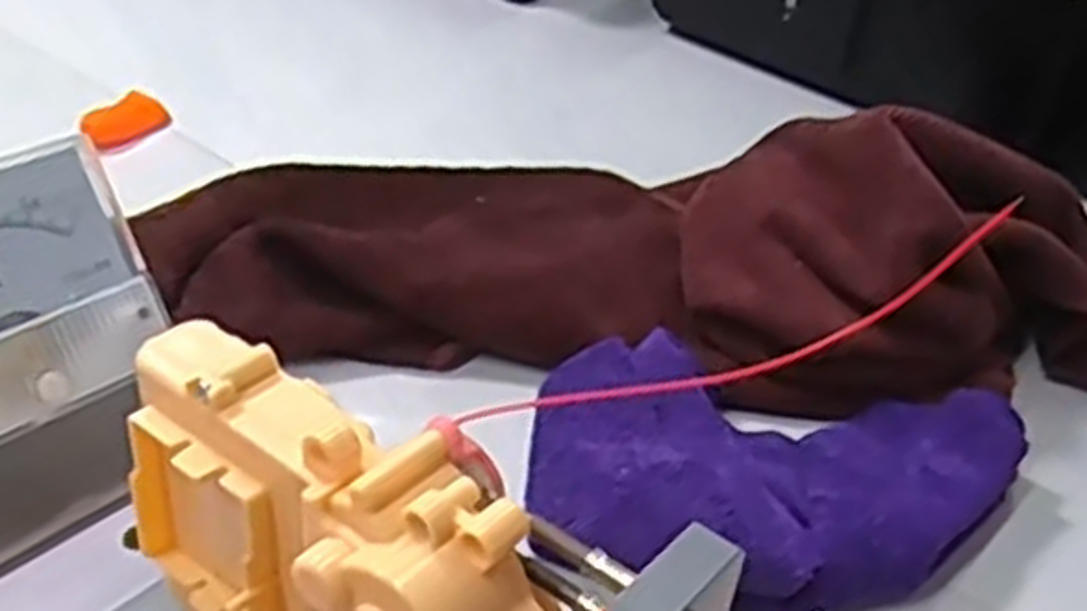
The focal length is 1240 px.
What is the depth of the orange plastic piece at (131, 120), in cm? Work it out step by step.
Edge pixels: (88, 139), (161, 102)
True span ≈ 3.6 cm
Span in the image = √((161 − 88)² + (139 − 102)²) = 82 px
Depth = focal length × true span / span in the image = 1240 × 3.6 / 82 = 54.4 cm
